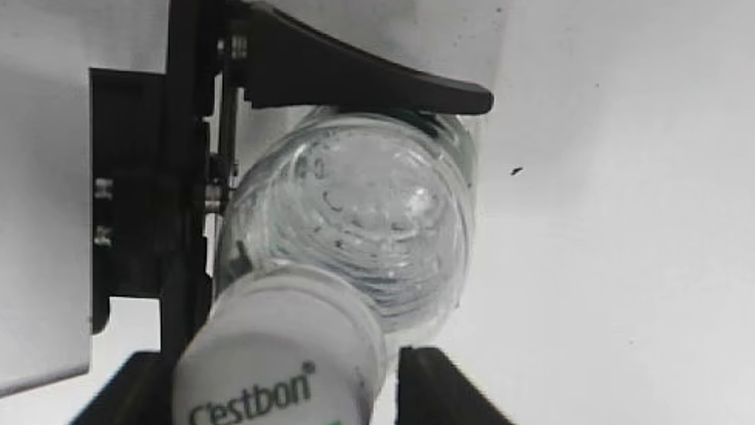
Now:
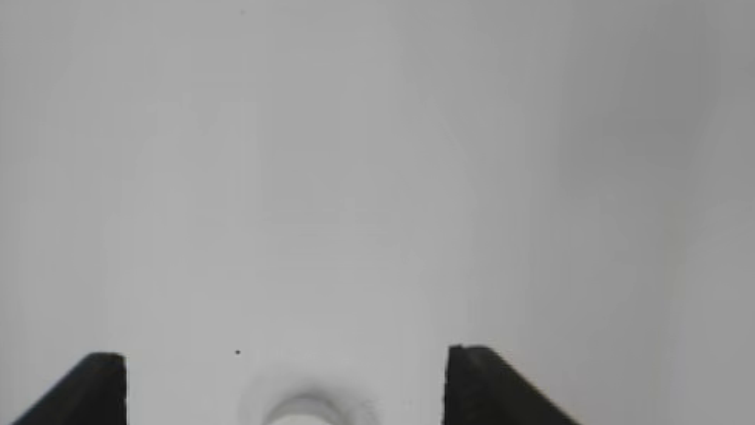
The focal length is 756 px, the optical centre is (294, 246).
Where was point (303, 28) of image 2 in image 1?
out of view
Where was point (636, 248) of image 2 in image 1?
out of view
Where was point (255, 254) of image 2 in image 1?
out of view
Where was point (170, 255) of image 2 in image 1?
out of view
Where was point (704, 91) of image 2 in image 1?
out of view
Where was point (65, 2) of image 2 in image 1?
out of view
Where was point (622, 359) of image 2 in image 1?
out of view
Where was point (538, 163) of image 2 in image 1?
out of view
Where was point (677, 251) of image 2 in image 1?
out of view
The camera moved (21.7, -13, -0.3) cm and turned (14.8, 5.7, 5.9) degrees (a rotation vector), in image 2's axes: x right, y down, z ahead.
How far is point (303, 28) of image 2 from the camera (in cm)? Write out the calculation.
Match in image 1: out of view, so can't triangulate
Estimated depth ≈ 21.7 cm
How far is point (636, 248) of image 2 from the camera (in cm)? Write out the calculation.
Match in image 1: out of view, so can't triangulate
Estimated depth ≈ 21.5 cm
